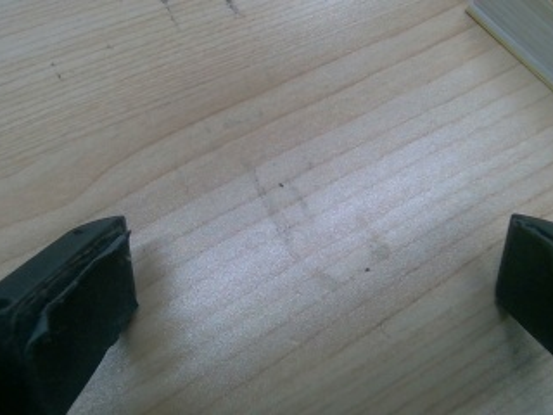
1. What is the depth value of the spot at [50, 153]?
Around 11.2 cm
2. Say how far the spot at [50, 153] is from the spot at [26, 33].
Around 5.0 cm
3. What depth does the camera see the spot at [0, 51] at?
Around 12.6 cm
